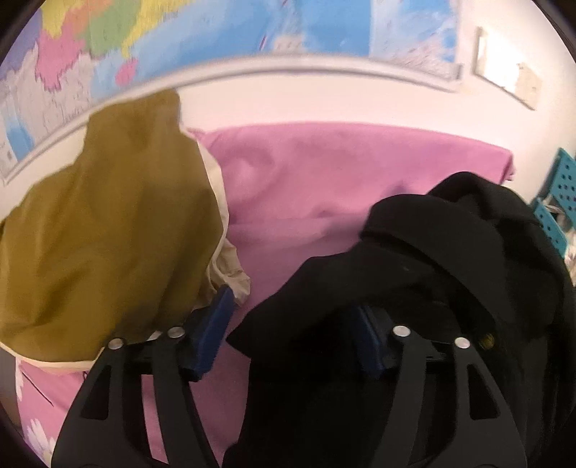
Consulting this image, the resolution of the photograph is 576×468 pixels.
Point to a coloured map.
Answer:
(215,33)

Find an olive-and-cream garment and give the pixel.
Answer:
[108, 222]

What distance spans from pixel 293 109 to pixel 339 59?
86 millimetres

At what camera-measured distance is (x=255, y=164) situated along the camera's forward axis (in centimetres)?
25.8

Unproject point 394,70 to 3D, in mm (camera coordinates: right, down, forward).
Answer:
(129, -200, 193)

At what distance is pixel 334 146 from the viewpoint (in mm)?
277

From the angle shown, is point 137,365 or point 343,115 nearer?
point 137,365

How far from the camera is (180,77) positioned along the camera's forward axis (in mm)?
182

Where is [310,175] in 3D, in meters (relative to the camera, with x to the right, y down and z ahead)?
(0.028, -0.076, 0.285)

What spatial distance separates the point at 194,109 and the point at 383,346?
0.29 m

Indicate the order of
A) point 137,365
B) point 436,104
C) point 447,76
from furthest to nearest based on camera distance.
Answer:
point 436,104, point 447,76, point 137,365

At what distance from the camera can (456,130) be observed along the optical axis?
0.26 m

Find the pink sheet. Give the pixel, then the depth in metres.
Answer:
(324,173), 0.290 metres

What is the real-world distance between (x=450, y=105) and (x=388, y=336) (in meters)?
0.35

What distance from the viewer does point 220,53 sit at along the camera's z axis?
17.0 cm

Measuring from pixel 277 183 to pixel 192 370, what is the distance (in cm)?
24.3

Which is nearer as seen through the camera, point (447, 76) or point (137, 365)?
point (137, 365)

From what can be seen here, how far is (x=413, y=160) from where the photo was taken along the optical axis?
11.57 inches

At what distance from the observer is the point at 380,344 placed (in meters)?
0.06

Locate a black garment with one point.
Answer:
(432, 259)

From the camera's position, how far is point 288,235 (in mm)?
220
